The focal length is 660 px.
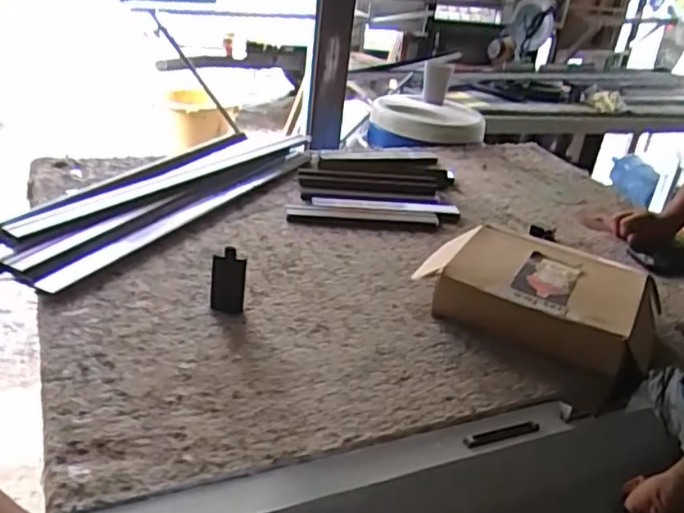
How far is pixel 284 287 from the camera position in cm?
97.9

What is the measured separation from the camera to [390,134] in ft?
5.49

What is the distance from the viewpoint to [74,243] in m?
0.99

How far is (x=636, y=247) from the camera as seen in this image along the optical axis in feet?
4.03

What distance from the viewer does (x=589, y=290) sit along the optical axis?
0.89 meters

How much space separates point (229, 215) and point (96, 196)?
0.22 metres

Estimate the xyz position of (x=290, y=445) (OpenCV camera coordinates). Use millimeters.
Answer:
(-55, 203, 706)

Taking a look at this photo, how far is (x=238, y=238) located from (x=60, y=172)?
1.304 ft

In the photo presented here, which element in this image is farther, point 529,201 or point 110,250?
point 529,201

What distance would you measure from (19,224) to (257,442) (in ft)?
1.73

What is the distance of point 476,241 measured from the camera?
1.00 m

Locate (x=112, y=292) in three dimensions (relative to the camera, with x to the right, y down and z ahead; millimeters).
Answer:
(-317, 49, 912)

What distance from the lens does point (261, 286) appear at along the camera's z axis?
976 millimetres

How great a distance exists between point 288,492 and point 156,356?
1.72 metres

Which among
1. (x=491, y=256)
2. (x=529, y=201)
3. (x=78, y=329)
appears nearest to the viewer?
(x=78, y=329)

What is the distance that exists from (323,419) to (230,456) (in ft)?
0.38

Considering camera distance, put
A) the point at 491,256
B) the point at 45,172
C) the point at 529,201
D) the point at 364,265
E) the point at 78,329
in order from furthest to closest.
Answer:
the point at 529,201, the point at 45,172, the point at 364,265, the point at 491,256, the point at 78,329

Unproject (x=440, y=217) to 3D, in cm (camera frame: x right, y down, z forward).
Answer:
(18.6, -7.4, 124.2)

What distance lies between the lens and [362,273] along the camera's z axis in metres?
1.04

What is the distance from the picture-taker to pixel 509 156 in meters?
1.57

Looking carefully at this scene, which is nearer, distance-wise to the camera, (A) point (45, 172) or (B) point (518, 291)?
(B) point (518, 291)

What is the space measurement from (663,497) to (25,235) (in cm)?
136.3

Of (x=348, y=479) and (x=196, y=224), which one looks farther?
(x=348, y=479)
